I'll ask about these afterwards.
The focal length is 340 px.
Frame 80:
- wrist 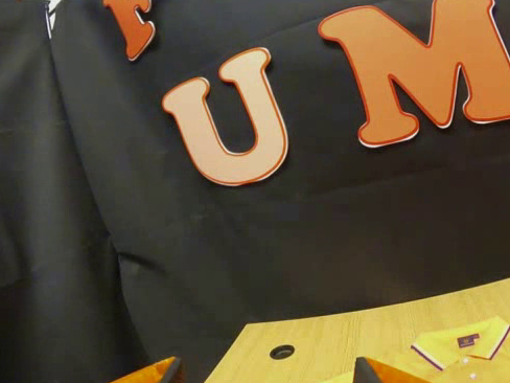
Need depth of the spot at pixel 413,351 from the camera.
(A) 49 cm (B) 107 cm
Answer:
(A) 49 cm
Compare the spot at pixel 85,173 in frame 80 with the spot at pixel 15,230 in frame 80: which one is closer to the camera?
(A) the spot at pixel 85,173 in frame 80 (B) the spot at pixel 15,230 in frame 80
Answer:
(B) the spot at pixel 15,230 in frame 80
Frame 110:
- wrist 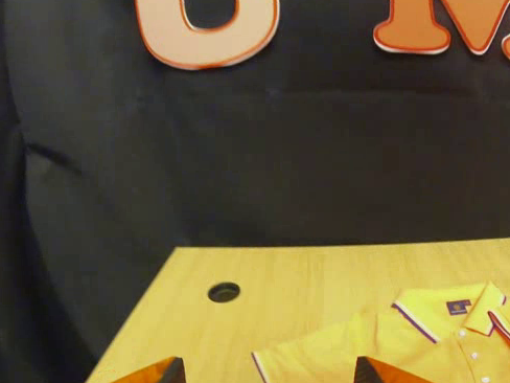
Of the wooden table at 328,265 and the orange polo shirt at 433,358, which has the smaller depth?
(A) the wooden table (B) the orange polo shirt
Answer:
(B) the orange polo shirt
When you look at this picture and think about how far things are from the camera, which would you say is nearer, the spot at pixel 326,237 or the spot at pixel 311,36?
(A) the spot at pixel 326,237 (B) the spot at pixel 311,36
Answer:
(B) the spot at pixel 311,36
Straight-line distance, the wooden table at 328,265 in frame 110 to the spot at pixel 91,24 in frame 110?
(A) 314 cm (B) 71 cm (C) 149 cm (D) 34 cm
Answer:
(B) 71 cm
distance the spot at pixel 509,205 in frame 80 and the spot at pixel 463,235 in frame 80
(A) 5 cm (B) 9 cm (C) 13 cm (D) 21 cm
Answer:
(C) 13 cm
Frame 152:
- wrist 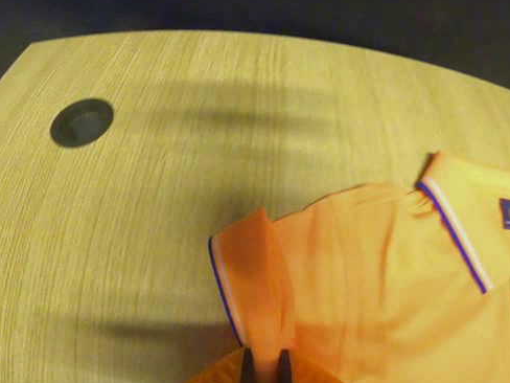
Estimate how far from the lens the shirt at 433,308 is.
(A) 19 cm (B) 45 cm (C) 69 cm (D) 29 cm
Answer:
(A) 19 cm
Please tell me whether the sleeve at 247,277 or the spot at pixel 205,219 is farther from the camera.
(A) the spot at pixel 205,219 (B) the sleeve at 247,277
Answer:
(A) the spot at pixel 205,219
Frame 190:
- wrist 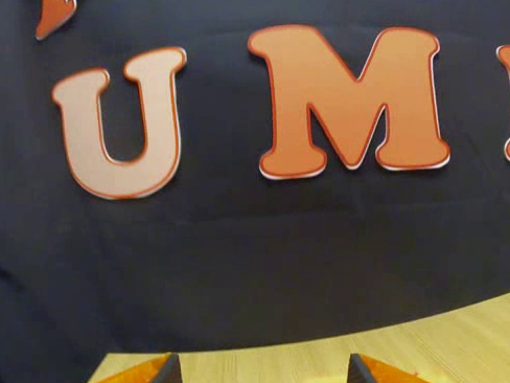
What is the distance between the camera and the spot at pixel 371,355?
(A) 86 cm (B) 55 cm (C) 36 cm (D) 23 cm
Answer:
(B) 55 cm
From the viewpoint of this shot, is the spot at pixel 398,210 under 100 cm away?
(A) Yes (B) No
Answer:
(A) Yes
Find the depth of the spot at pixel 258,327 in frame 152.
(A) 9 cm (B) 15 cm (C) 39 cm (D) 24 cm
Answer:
(B) 15 cm
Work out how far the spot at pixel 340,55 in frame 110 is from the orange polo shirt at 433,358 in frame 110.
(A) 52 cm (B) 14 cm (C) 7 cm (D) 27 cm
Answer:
(A) 52 cm
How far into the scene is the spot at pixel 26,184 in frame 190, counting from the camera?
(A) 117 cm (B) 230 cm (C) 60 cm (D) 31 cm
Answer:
(C) 60 cm
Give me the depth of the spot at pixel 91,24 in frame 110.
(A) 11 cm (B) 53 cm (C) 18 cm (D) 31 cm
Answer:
(B) 53 cm
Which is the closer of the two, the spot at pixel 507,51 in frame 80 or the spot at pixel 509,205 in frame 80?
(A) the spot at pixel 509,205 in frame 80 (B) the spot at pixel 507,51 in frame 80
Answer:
(B) the spot at pixel 507,51 in frame 80
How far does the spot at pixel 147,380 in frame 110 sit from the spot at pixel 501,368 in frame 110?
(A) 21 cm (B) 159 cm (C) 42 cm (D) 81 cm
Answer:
(C) 42 cm
